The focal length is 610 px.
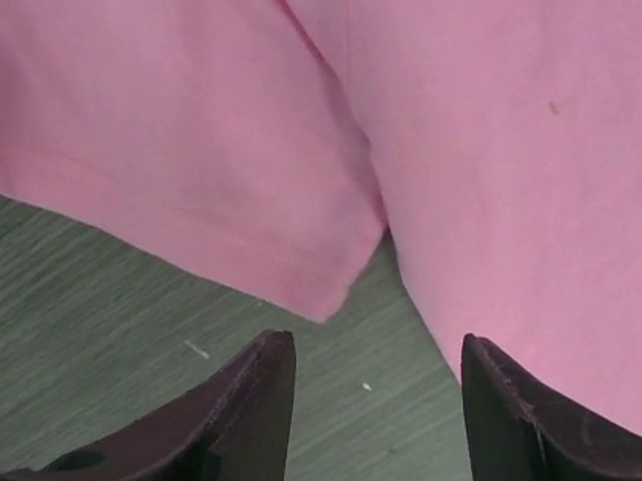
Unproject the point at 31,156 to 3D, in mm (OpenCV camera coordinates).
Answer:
(-104, -30, 233)

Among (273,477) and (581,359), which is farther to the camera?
(581,359)

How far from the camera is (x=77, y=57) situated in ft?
0.728

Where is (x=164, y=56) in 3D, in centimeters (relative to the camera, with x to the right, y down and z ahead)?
(-5.3, -6.3, 21.7)

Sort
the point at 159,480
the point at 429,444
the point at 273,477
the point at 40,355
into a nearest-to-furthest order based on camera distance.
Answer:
the point at 159,480 → the point at 273,477 → the point at 429,444 → the point at 40,355

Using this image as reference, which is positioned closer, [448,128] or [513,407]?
[513,407]

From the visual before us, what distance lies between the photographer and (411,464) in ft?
0.775

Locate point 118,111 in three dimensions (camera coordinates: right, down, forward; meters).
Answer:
(-0.070, -0.045, 0.224)

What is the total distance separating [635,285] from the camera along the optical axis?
20.6 cm

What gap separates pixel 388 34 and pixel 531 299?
10.5cm

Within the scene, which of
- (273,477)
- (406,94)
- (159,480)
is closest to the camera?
(159,480)

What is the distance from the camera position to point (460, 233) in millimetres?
213

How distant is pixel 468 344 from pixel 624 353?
0.366 feet

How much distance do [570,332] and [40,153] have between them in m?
0.204

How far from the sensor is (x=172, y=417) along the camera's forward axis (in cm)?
9.3

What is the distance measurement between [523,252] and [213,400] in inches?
5.71

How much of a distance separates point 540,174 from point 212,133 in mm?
116

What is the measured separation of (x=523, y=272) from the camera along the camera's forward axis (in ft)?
0.696

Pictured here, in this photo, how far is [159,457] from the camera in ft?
0.245

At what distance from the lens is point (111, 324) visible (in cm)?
24.5

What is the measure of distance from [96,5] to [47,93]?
0.036 meters

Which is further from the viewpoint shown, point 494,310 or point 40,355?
point 40,355

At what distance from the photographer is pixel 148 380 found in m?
0.247
